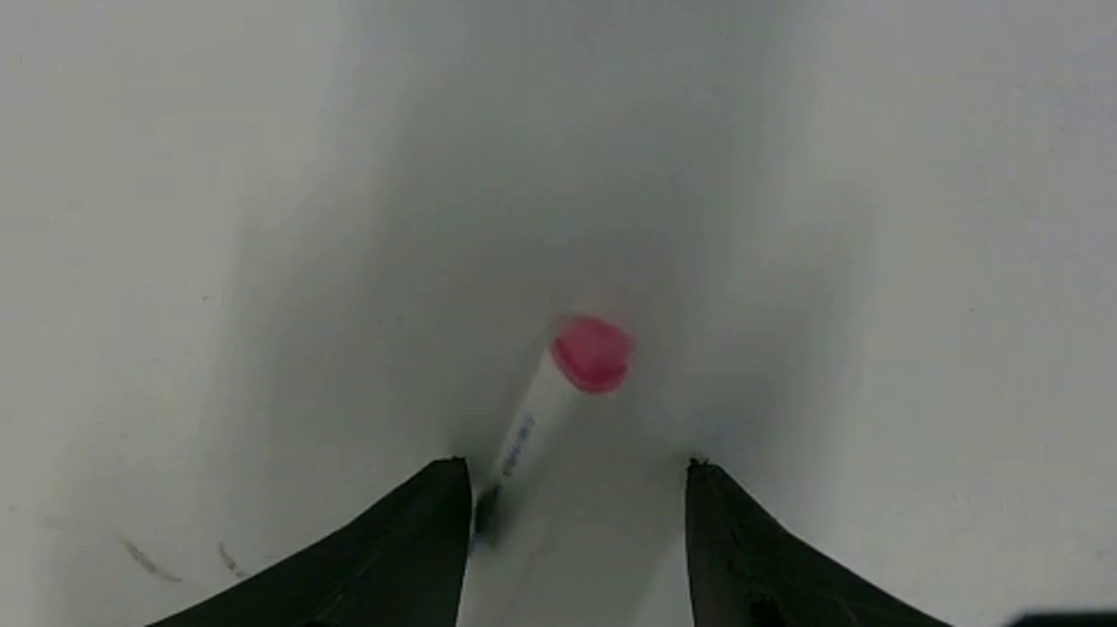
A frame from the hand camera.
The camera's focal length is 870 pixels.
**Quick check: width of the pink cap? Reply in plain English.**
Close to 1.3 centimeters.

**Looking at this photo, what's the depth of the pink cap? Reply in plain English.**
Estimated at 13.9 centimeters.

